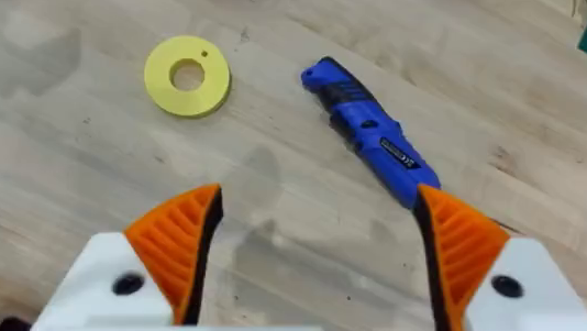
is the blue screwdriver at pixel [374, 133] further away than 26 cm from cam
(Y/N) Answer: Y
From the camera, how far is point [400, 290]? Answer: 44.0 cm
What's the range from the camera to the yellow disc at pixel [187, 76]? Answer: 45.0 cm
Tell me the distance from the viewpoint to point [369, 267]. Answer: 44.0 cm
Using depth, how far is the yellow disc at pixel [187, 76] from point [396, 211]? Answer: 27.8 cm
